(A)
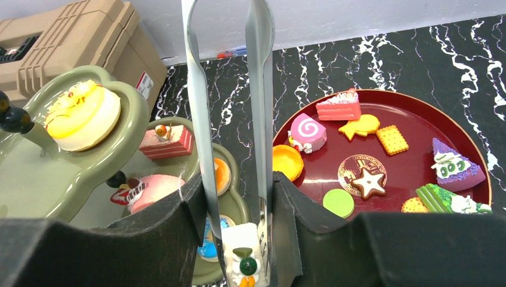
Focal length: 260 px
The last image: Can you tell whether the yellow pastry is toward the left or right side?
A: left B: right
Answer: A: left
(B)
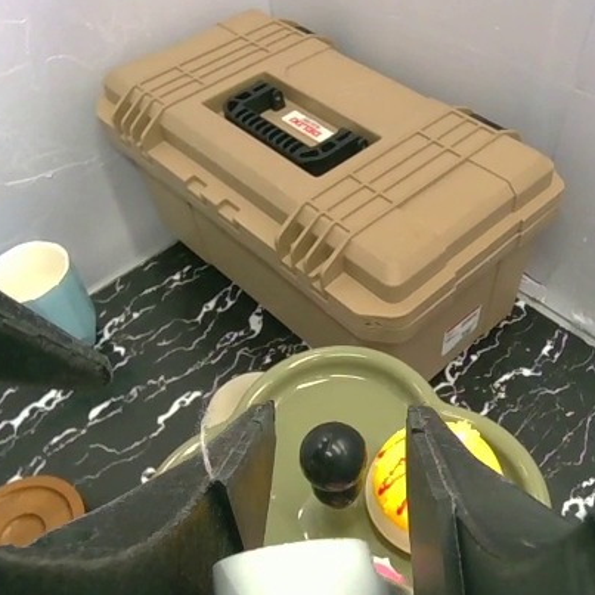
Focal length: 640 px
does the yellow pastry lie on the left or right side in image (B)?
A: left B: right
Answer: B: right
